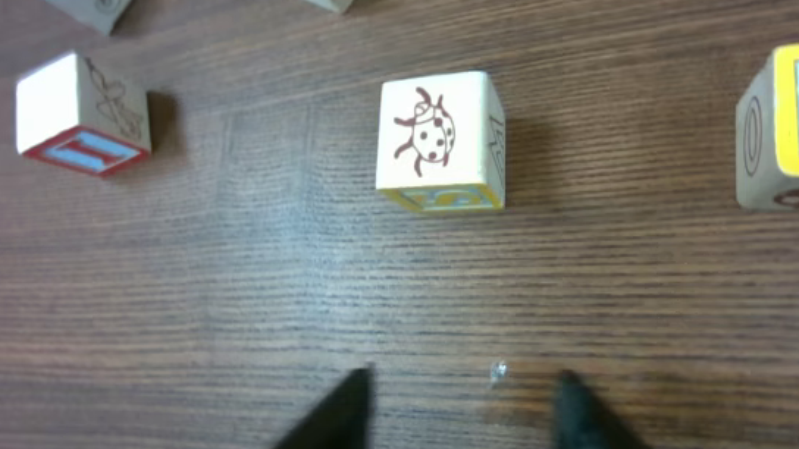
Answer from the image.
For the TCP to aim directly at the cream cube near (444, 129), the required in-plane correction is 0.2 in to the left and 1.6 in up.
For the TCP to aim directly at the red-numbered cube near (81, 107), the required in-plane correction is 5.3 in to the left and 1.5 in up.
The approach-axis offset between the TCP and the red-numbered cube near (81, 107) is 3.7 in.
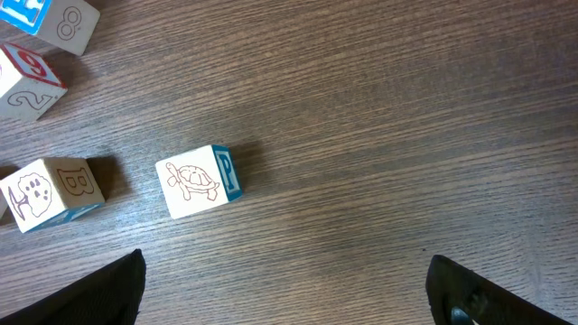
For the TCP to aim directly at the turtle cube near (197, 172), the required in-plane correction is 1.7 in to the left and 0.3 in up.
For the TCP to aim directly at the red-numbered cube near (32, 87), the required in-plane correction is 5.6 in to the left and 1.6 in up.
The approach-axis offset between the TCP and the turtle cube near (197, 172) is 2.1 in.
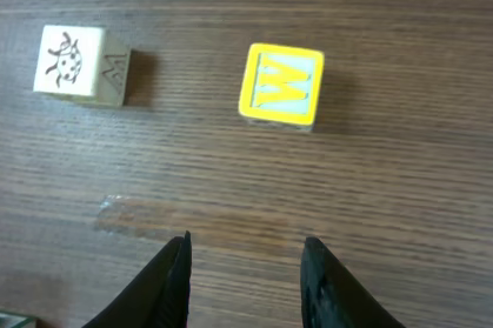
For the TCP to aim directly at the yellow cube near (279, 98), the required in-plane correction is 0.5 in to the right and 0.6 in up.
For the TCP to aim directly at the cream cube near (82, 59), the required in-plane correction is 2.8 in to the left and 1.0 in up.
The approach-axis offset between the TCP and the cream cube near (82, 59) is 3.4 in.
